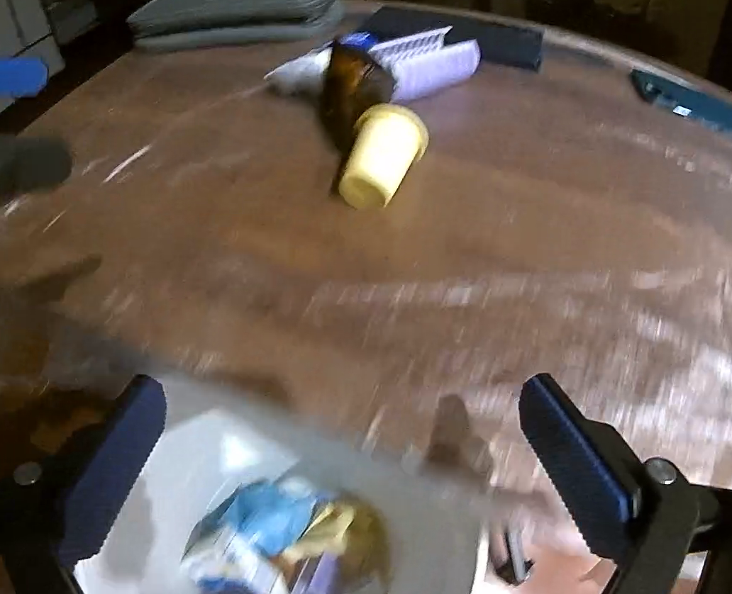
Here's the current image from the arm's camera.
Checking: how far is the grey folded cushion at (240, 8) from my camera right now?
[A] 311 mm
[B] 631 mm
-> A
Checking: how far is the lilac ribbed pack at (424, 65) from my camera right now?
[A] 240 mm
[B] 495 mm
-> A
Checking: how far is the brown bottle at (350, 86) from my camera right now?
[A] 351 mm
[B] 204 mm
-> B
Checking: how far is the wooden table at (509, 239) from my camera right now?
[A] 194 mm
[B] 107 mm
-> A
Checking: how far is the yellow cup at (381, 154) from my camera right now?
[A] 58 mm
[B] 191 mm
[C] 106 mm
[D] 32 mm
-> B
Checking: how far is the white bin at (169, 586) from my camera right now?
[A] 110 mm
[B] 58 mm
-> A
